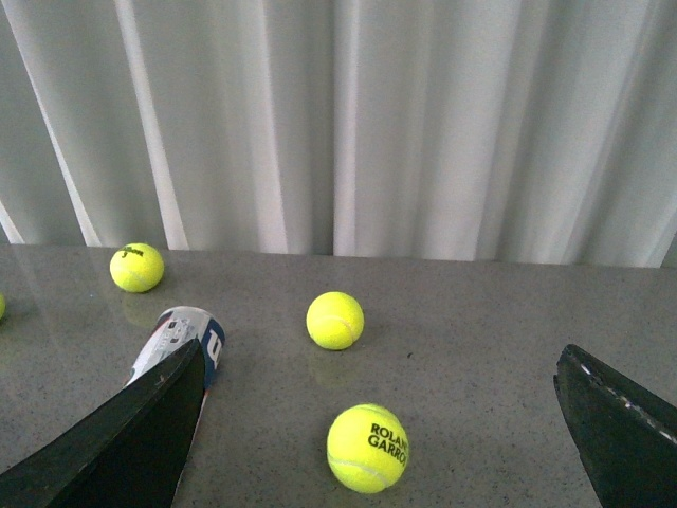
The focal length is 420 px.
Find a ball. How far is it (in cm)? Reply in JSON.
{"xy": [367, 443], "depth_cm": 32.7}
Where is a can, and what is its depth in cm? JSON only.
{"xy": [182, 325], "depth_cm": 42.7}
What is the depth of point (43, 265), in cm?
66.2
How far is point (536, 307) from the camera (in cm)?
58.5
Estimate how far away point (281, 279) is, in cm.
63.6
